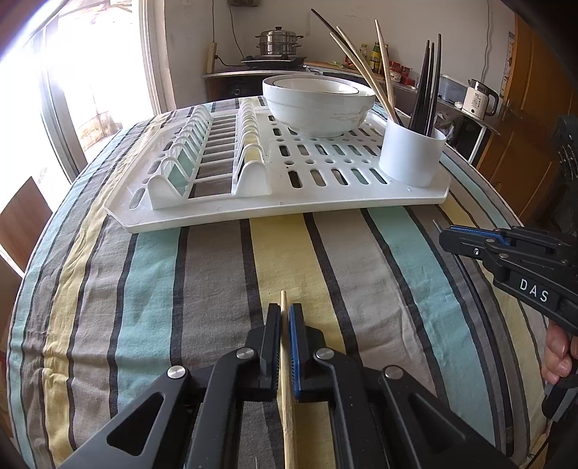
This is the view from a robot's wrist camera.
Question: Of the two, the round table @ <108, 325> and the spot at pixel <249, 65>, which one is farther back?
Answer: I'd go with the spot at pixel <249, 65>.

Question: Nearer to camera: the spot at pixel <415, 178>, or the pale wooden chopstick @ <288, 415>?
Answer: The pale wooden chopstick @ <288, 415> is closer to the camera.

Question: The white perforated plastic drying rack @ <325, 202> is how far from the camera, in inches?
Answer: Around 6.6 inches.

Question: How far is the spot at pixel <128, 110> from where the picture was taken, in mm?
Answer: I'd say 1123 millimeters.

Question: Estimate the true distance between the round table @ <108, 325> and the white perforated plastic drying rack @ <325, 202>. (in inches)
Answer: 7.5 inches or so.

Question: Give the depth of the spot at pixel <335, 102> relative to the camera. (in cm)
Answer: The camera is 20.1 centimeters from the spot at pixel <335, 102>.

